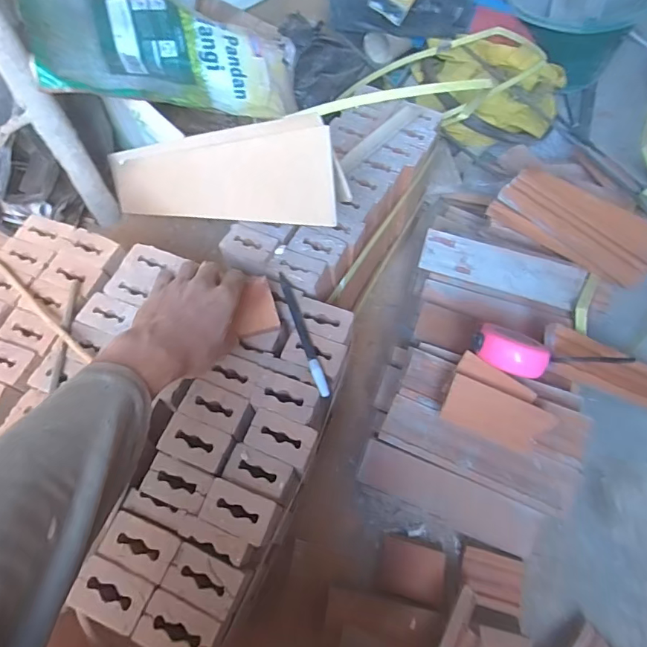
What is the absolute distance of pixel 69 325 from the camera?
1.617 ft

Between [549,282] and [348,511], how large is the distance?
1.380ft

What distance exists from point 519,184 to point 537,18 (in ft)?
1.305

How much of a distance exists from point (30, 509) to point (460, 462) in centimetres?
48.3

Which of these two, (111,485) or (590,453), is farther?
(590,453)

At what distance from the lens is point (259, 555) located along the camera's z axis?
0.451 metres

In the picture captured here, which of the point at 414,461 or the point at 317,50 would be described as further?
the point at 317,50

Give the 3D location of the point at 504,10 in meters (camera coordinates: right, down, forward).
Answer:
(0.352, -0.609, 0.870)

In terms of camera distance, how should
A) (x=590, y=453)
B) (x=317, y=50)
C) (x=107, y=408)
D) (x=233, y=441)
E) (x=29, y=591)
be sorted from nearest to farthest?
(x=29, y=591) → (x=107, y=408) → (x=233, y=441) → (x=590, y=453) → (x=317, y=50)

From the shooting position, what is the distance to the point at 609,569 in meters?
0.586

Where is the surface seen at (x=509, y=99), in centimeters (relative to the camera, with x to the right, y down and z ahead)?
(33.5, -40.3, 81.0)

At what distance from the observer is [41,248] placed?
21.32 inches

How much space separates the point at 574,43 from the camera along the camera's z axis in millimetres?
831

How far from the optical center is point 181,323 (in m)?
0.382

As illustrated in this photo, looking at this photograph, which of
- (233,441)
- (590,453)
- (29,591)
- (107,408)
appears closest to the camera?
(29,591)

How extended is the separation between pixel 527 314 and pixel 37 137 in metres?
0.764

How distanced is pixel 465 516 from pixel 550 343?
0.246m

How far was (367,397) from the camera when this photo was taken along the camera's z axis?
672 mm

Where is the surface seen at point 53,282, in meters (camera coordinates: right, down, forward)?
(-0.305, -0.046, 0.524)

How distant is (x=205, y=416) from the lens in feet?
1.502

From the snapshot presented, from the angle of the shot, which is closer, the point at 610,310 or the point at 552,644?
the point at 552,644

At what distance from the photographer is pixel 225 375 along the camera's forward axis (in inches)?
18.82

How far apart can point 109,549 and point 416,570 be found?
365 millimetres
